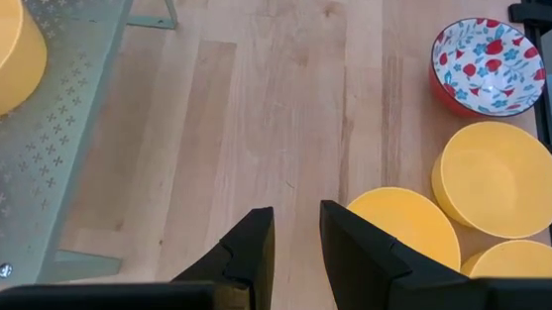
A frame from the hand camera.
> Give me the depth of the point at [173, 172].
36 cm
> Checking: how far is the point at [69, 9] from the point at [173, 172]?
18 cm
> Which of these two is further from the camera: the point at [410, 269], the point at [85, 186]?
the point at [85, 186]
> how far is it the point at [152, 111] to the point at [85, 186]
11 cm
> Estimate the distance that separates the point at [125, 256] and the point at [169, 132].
14 cm
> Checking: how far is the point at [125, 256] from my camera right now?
33 cm
